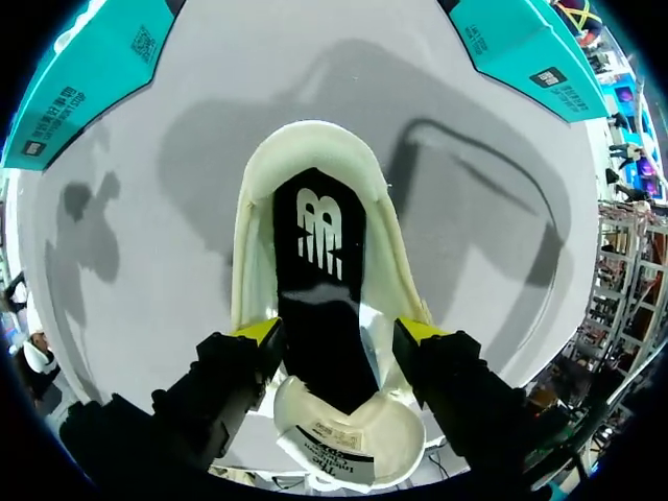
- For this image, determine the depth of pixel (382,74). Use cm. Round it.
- 17cm
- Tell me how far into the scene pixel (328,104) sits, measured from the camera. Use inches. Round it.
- 7in
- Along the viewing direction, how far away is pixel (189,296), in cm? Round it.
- 17cm
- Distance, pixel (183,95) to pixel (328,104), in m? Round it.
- 0.15m
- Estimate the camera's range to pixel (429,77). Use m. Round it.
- 0.18m
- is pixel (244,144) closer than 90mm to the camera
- no
